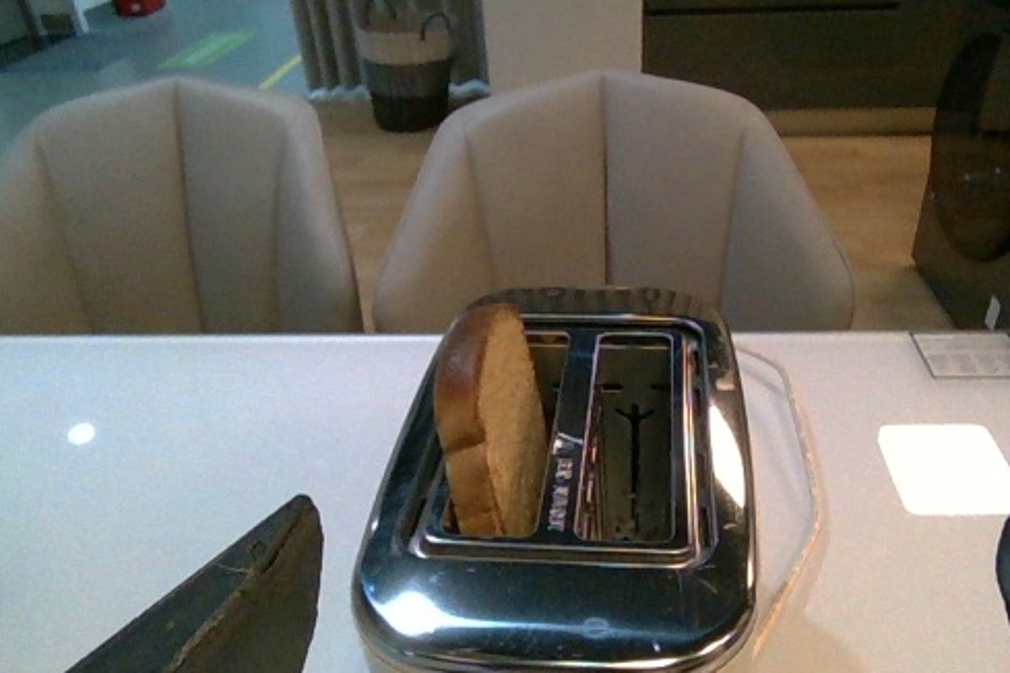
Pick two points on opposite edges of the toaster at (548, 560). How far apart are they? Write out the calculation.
Actual size ≈ 14.6 cm
Edge pixels: (360, 560), (756, 560)
Apparent size = 756 − 360 = 396 px
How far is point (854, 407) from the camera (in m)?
0.678
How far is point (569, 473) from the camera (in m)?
0.340
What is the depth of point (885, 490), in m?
0.597
